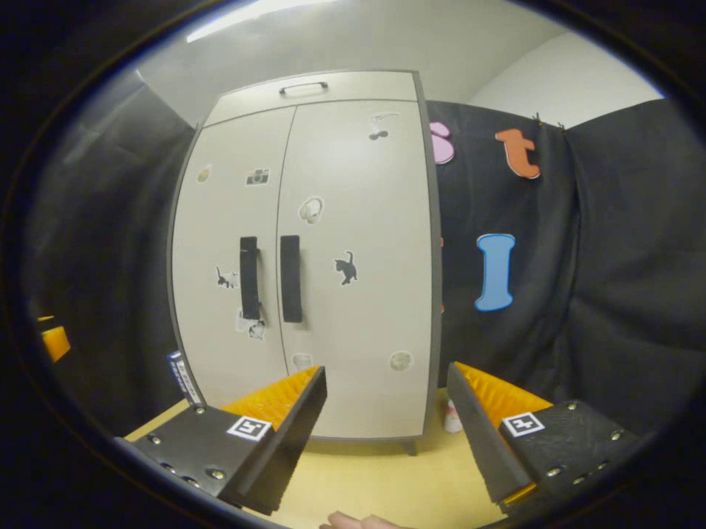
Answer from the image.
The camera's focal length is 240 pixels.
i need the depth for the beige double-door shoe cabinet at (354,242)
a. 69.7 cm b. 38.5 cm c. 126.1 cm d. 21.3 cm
b
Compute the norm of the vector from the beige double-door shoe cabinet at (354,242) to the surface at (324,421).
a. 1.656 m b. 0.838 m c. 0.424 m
c
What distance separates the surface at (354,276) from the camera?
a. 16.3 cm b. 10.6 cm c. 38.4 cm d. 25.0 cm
c
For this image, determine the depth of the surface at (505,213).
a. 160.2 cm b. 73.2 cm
b
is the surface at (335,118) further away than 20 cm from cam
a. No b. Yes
b
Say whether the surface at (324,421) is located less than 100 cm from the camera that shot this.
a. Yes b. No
a
